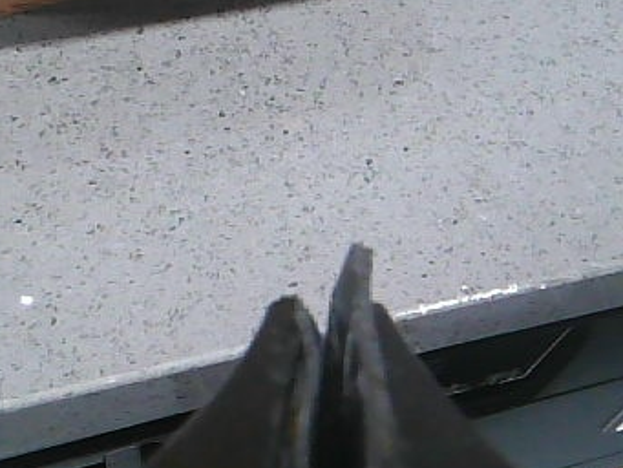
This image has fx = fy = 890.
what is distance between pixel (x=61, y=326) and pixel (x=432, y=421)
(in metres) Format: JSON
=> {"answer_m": 0.236}
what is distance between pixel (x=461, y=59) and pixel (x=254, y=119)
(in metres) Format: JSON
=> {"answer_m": 0.091}
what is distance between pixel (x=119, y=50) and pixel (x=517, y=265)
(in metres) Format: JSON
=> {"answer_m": 0.179}
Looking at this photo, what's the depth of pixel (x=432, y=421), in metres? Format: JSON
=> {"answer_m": 0.087}
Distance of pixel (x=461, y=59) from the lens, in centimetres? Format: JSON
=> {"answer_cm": 36.7}
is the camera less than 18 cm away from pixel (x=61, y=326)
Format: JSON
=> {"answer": false}
